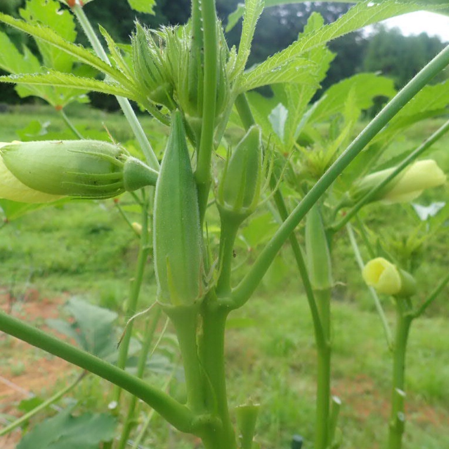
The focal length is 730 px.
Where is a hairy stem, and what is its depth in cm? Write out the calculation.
Position in the image: (134, 292)
Endpoints: (117, 402), (146, 197)
Span in pixels = sqrt((146 - 117)^2 + (402 - 197)^2) = 207 px
Physical span ≈ 16.6 cm
Distance from the camera = focal length * physical span / span in pixels = 730 * 16.6 / 207 = 58.5 cm
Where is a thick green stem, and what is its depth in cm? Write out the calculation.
Position in the image: (284, 215)
Endpoints: (240, 95), (323, 344)
Span in pixels = sqrt((323 - 240)^2 + (344 - 95)^2) = 262 px
Physical span ≈ 16.9 cm
Distance from the camera = focal length * physical span / span in pixels = 730 * 16.9 / 262 = 47.1 cm
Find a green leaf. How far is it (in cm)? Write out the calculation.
Position in the image: (303, 90)
Endpoints: (285, 150), (323, 19)
Span in pixels = sqrt((323 - 285)^2 + (150 - 19)^2) = 136 px
Physical span ≈ 9.8 cm
Distance from the camera = focal length * physical span / span in pixels = 730 * 9.8 / 136 = 52.6 cm
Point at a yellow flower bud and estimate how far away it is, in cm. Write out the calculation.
Position in the image: (400, 183)
Endpoints: (348, 194), (443, 173)
Span in pixels = sqrt((443 - 348)^2 + (194 - 173)^2) = 97 px
Physical span ≈ 7.1 cm
Distance from the camera = focal length * physical span / span in pixels = 730 * 7.1 / 97 = 53.4 cm
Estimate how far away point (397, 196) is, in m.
0.535
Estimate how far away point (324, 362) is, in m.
0.505
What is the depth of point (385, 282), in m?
0.558
